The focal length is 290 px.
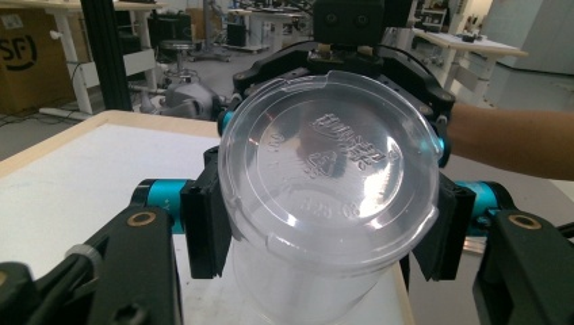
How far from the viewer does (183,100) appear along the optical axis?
6.359 feet

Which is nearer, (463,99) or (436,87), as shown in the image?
(436,87)

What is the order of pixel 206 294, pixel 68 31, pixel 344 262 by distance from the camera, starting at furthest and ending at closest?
pixel 68 31, pixel 206 294, pixel 344 262

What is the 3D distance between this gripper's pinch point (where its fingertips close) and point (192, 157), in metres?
0.401

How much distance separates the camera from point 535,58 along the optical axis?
3929 millimetres

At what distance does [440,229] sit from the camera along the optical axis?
0.084 metres

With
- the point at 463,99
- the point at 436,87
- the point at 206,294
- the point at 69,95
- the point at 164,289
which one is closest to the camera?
the point at 164,289

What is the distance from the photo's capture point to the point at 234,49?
4305 mm

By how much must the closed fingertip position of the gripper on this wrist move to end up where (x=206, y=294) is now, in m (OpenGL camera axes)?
(-0.084, -0.114, -0.155)

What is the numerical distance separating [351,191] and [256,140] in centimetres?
3.3

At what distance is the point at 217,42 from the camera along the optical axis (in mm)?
4266

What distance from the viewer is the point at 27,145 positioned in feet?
5.389

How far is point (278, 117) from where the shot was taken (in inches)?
3.83

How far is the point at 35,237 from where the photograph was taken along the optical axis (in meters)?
0.307

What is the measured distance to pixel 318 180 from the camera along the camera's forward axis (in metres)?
0.087

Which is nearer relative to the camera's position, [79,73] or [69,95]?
[79,73]

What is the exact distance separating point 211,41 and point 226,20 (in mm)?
405

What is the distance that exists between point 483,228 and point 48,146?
24.56 inches

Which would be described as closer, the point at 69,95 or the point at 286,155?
the point at 286,155

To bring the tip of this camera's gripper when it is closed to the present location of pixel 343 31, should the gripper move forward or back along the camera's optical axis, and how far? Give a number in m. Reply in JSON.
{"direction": "forward", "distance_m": 0.067}

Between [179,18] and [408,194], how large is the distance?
384.9 cm

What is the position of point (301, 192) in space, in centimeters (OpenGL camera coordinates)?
(0.4, -0.9, -8.5)

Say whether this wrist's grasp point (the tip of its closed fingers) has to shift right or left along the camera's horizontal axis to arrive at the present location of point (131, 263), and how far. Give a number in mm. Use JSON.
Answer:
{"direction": "left", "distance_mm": 40}

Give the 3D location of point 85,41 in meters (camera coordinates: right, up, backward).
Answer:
(-1.261, 0.760, -1.825)

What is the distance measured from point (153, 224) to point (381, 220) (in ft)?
0.192

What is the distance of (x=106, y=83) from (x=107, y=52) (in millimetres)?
132

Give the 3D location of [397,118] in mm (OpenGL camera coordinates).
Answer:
(37, 15, -98)
